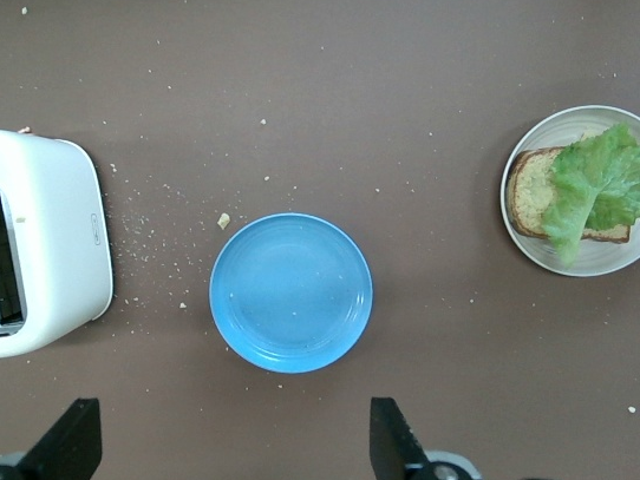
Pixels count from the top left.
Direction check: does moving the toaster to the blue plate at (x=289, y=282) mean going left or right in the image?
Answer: right
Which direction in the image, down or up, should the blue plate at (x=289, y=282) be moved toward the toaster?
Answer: up
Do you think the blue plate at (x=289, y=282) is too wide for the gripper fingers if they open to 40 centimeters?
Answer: nope
